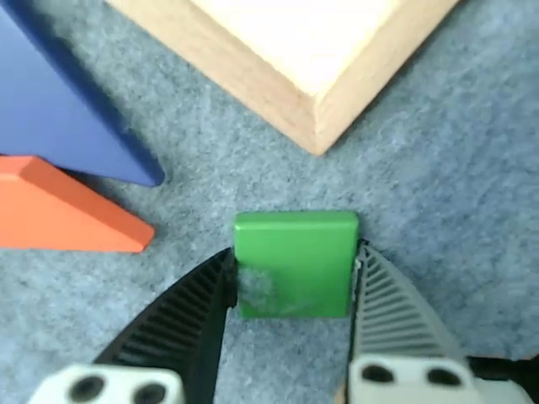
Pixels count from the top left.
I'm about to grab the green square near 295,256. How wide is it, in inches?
1.3 inches.
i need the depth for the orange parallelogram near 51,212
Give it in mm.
95 millimeters.
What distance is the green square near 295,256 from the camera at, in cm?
10.8 centimeters.
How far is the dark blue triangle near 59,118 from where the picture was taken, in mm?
90 millimeters.
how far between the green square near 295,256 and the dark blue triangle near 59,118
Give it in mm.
69 millimeters.
